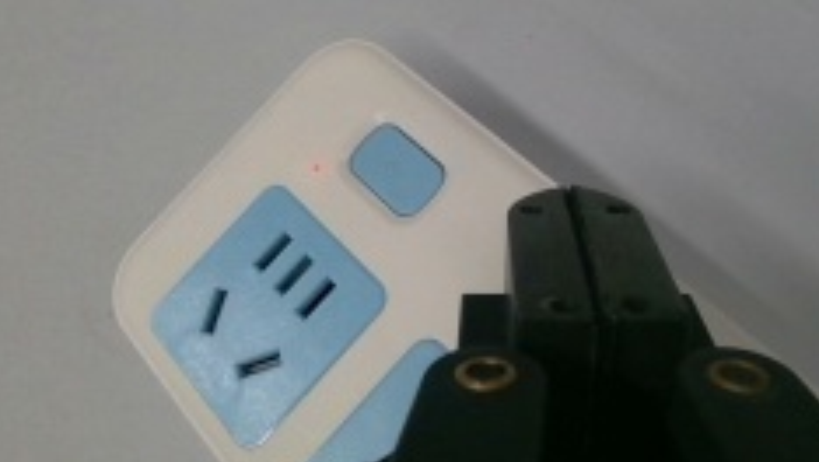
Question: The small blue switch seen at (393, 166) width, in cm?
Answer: I'd estimate 1.1 cm.

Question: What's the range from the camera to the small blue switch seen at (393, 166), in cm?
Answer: Its depth is about 13.2 cm.

